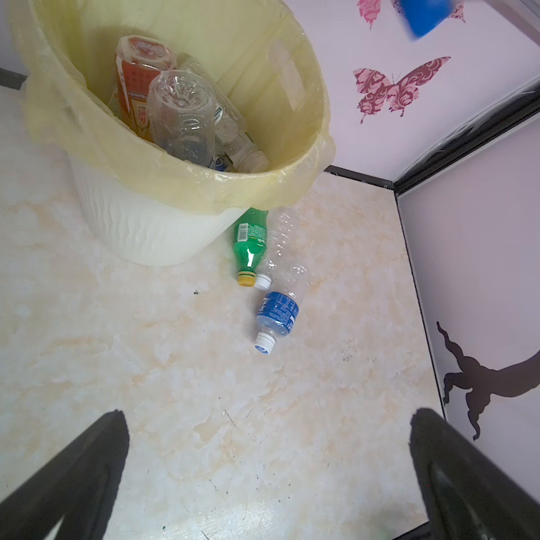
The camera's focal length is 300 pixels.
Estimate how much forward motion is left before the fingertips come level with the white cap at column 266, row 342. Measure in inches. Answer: 12.5 inches.
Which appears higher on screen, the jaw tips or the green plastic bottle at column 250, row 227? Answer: The green plastic bottle at column 250, row 227.
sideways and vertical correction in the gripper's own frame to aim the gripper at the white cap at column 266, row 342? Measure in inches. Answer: Right 0.2 inches and down 9.6 inches.
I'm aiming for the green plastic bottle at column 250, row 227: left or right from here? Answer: Left.
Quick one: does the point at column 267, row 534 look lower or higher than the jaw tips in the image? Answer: Lower.
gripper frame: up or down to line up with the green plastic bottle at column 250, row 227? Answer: Down.
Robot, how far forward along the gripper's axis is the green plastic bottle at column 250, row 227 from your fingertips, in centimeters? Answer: 42.6 centimeters.
